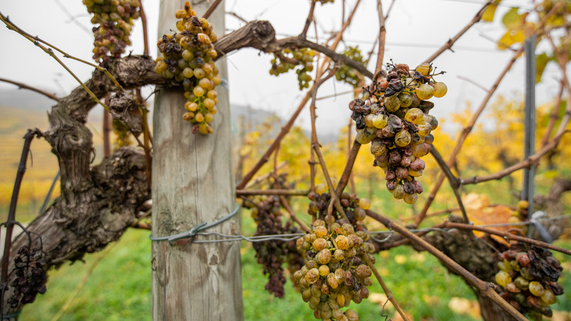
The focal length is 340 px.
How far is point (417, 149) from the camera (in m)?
0.319
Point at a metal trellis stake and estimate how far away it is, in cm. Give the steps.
Pixel: (530, 123)
Endpoints: (528, 234), (530, 37)
Size in pixels = √((530 − 528)² + (234 − 37)²) = 197 px
True size ≈ 32.8 cm
Depth = focal length × true size ÷ size in pixels = 340 × 32.8 ÷ 197 = 56.6 cm
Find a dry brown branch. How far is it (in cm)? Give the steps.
Pixel: (464, 136)
Endpoints: (414, 223), (521, 47)
Size in pixels = √((521 − 414)² + (223 − 47)²) = 206 px
True size ≈ 33.4 cm
Depth = focal length × true size ÷ size in pixels = 340 × 33.4 ÷ 206 = 55.1 cm
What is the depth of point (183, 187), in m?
0.445
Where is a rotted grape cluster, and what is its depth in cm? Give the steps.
Pixel: (399, 124)
Endpoints: (396, 198), (402, 64)
Size in pixels = √((402 − 396)² + (198 − 64)²) = 134 px
True size ≈ 12.5 cm
Depth = focal length × true size ÷ size in pixels = 340 × 12.5 ÷ 134 = 31.7 cm
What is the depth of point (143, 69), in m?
0.431
